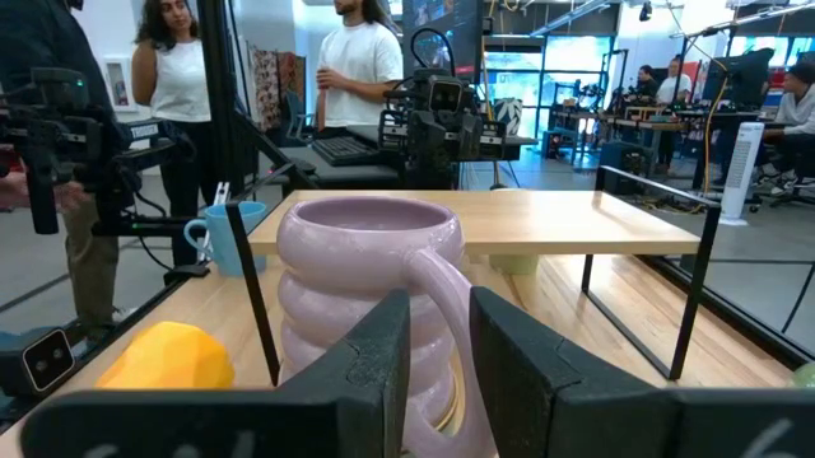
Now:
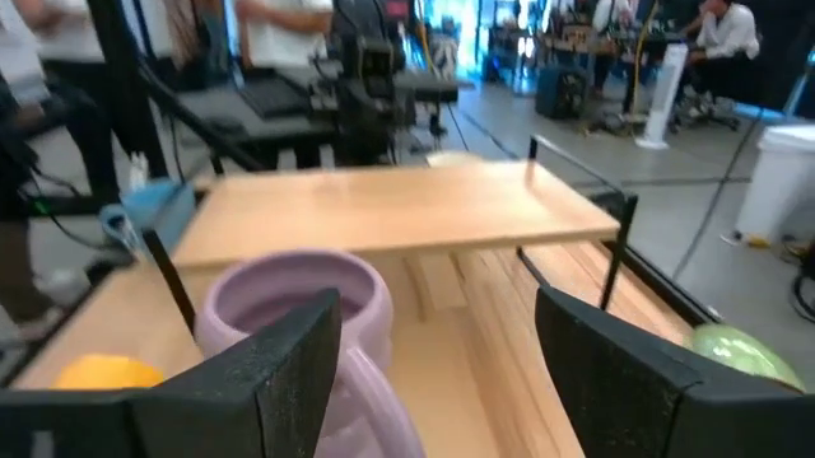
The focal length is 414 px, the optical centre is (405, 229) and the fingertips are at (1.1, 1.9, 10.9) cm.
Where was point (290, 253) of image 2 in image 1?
[365, 198]
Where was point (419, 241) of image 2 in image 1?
[481, 240]
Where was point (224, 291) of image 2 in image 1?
[306, 213]
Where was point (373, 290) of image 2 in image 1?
[445, 219]
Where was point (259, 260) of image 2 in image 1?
[338, 198]
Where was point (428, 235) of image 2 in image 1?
[490, 237]
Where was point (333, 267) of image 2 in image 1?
[407, 213]
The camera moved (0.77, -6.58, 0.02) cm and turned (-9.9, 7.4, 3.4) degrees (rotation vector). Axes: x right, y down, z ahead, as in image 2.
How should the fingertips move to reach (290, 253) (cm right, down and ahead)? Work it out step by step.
Match in image 1: (365, 198)
Lens distortion: small
Without the rotation = (365, 198) rotated by (9.9, -7.4, -3.4) degrees = (304, 127)
Shift in y = 127 − 253 = -126 px
Pixels from centre = 127 − 229 = -102 px
Depth = (focal length × move down − pixels from centre × move ahead) / shift = (414 × (-6.58) − (-102) × 0.02) / (-126) = (-2724.12 − (-2.04)) / (-126) = -2722.08 / (-126) = 21.6 cm
Right of the camera = (x − centre x) × depth / focal length = (290 − 405) × 21.6 / 414 = -6.0 cm
Down from the camera = (y − centre y) × depth / focal length = (253 − 229) × 21.6 / 414 = 1.3 cm
Offset = (right, down, depth) − fingertips = (-6.0, 1.3, 21.6) − (1.1, 1.9, 10.9) = (-7.1, -0.6, 10.7) cm
If I closed now, would that point be between the fingertips? no
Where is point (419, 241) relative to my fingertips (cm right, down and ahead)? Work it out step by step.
Match in image 1: (481, 240)
Lens distortion: small
Without the rotation = (481, 240) rotated by (9.9, -7.4, -3.4) degrees = (426, 165)
Shift in y = 165 − 241 = -76 px
Pixels from centre = 165 − 229 = -64 px
Depth = (focal length × move down − pixels from centre × move ahead) / shift = (414 × (-6.58) − (-64) × 0.02) / (-76) = (-2724.12 − (-1.28)) / (-76) = -2722.84 / (-76) = 35.8 cm
Right of the camera = (x − centre x) × depth / focal length = (419 − 405) × 35.8 / 414 = 1.2 cm
Down from the camera = (y − centre y) × depth / focal length = (241 − 229) × 35.8 / 414 = 1.0 cm
Offset = (right, down, depth) − fingertips = (1.2, 1.0, 35.8) − (1.1, 1.9, 10.9) = (0.1, -0.9, 24.9) cm
If I closed now, would that point be between the fingertips? no
